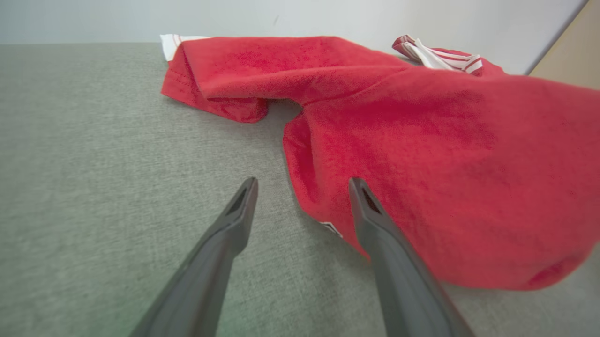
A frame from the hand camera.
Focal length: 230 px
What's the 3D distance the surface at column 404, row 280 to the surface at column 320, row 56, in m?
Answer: Around 0.136m, point to point.
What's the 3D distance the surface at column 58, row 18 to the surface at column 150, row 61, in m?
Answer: Around 0.262m, point to point.
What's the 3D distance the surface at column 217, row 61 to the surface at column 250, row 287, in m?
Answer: Around 0.130m, point to point.
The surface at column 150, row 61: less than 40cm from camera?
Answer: yes
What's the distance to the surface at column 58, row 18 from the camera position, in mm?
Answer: Maybe 310mm.
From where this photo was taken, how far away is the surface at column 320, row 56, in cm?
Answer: I'd estimate 15.1cm.
